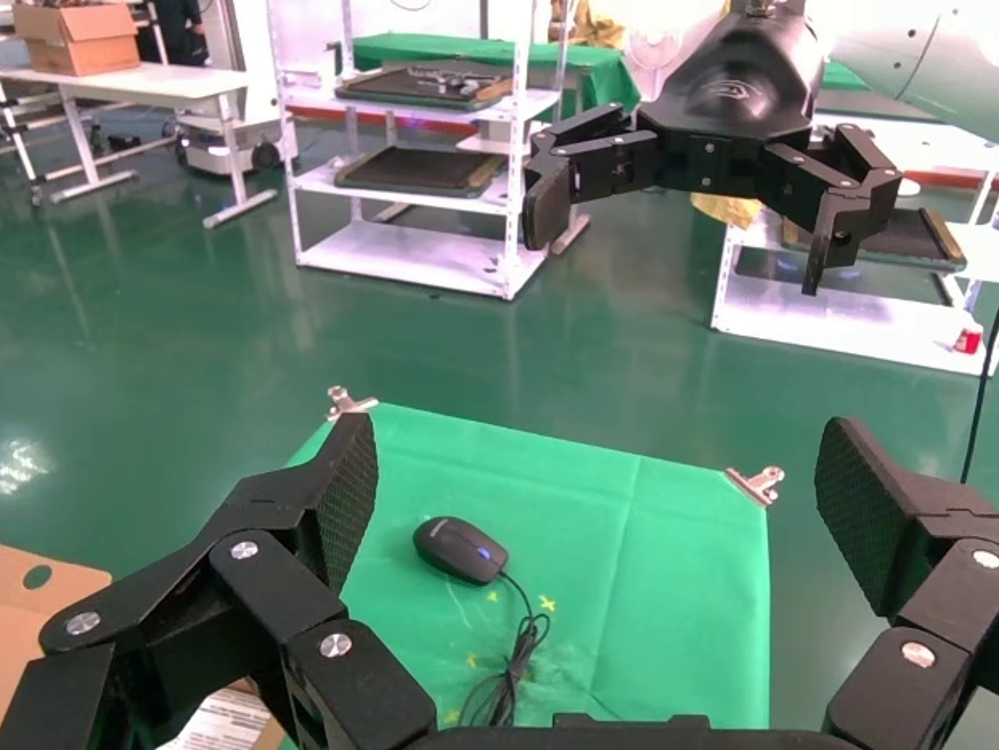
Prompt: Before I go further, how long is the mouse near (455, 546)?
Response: About 9.9 cm

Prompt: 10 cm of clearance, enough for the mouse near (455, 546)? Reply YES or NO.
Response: YES

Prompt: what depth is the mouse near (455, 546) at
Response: About 72.4 cm

